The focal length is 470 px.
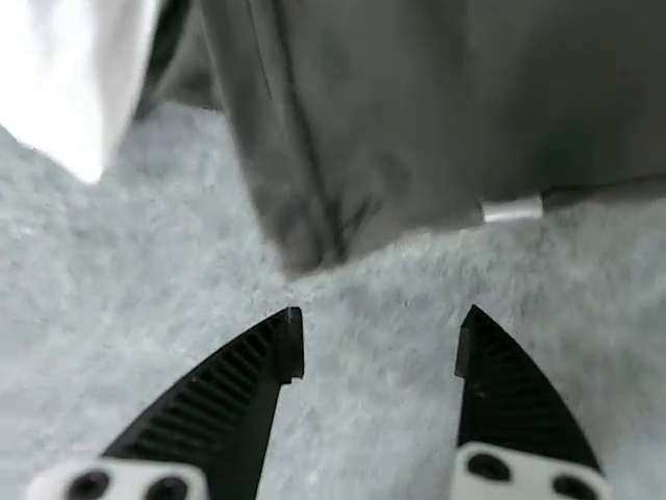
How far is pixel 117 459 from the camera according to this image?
77 mm

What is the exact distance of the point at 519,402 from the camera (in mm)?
90

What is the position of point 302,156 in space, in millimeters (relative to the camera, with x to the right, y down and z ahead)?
(-5, -26, 138)

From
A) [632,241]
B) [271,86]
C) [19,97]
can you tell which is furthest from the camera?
[632,241]

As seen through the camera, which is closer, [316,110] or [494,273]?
[316,110]

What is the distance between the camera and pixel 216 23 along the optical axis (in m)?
0.120

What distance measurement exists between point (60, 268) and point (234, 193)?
0.212 feet

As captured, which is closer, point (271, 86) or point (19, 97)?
point (19, 97)

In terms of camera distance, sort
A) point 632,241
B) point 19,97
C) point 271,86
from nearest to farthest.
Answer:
1. point 19,97
2. point 271,86
3. point 632,241

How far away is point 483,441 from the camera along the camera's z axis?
0.263 ft

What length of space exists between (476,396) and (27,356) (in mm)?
163

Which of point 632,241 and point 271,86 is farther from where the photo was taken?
point 632,241

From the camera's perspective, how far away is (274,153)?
139 mm

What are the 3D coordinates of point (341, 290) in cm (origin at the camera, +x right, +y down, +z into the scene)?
(0.7, 1.5, 16.5)

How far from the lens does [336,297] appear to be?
16.6 centimetres

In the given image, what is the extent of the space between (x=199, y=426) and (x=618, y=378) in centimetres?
17.5

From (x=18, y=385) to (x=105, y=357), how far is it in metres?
0.040

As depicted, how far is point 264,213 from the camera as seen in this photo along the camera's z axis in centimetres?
14.8

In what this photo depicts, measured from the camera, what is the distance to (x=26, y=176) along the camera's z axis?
141 millimetres

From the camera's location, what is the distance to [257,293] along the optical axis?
164 millimetres

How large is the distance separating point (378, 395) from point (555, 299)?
76mm

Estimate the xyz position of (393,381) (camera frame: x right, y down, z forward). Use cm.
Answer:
(2.9, 5.4, 18.7)
